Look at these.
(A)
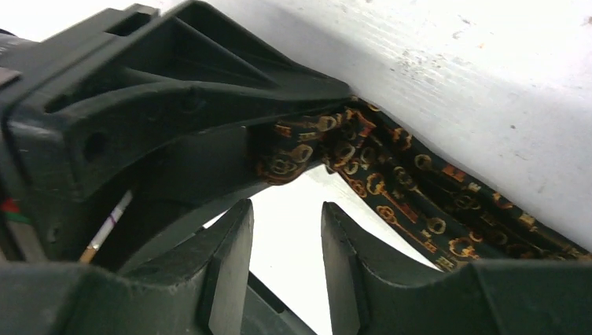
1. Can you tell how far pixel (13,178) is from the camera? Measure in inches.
Approximately 3.0 inches
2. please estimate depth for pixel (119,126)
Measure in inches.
Approximately 3.3 inches
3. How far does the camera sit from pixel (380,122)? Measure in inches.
Approximately 6.0 inches
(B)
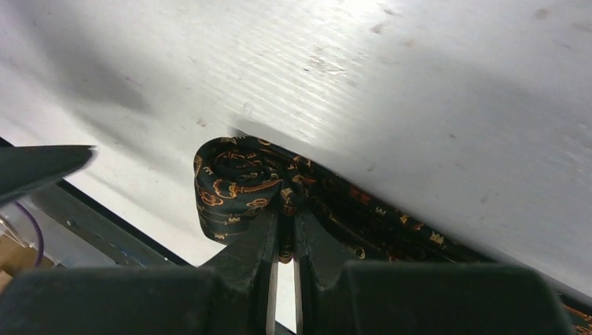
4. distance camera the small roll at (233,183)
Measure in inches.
Approximately 5.2 inches
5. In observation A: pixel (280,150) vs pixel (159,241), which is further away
Pixel (280,150)
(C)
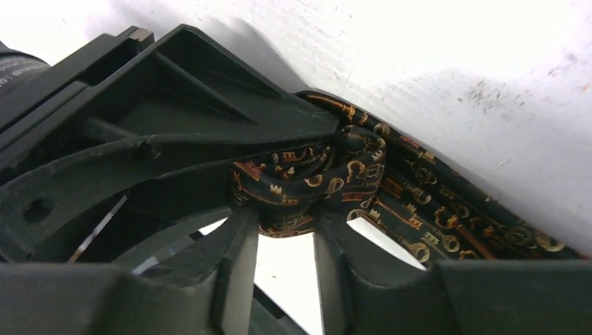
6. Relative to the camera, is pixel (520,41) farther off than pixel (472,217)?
No
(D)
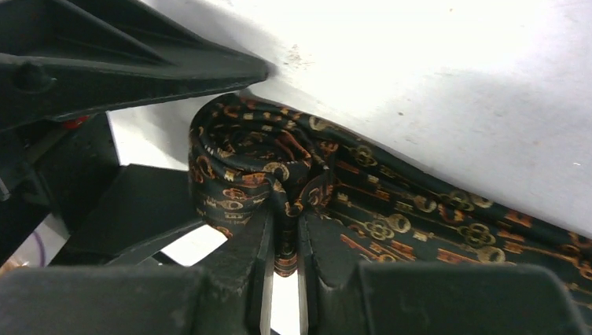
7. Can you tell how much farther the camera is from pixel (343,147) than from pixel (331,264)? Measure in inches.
Approximately 2.6 inches
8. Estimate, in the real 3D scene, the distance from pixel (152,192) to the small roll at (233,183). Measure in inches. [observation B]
Approximately 5.4 inches
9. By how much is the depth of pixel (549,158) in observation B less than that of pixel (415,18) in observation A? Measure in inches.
1.3 inches
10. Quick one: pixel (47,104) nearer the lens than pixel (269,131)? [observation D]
Yes
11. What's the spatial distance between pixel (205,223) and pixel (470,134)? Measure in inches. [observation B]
Approximately 4.2 inches
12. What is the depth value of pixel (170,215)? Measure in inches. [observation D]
Approximately 6.6 inches
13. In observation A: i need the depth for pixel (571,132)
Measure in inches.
Approximately 4.4 inches
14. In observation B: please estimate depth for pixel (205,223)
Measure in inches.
Approximately 5.7 inches
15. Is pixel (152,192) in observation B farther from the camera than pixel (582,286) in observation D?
Yes
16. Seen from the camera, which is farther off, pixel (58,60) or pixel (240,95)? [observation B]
Pixel (58,60)
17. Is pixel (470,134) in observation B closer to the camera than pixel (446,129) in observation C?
Yes
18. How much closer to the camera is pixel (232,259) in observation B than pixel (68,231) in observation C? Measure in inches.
1.8 inches
